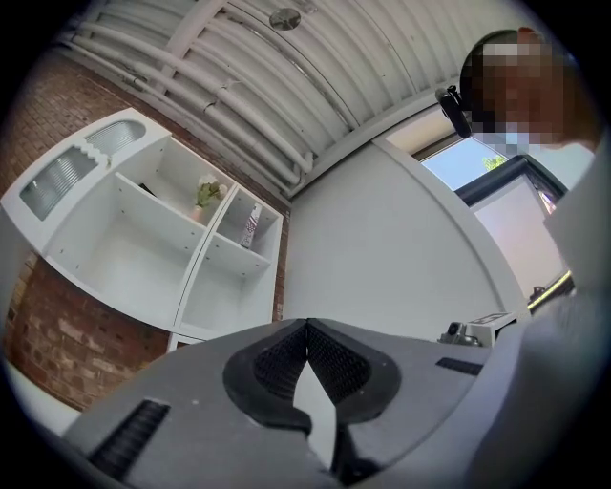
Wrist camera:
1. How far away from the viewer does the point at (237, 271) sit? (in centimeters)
66.6 cm
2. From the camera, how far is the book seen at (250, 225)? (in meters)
0.587 m
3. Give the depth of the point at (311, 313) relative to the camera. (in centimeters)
75.8 cm
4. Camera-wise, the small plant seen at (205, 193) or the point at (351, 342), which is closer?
the point at (351, 342)
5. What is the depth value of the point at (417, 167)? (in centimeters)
68.8 cm
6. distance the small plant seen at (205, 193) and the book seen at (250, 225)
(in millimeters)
256 mm
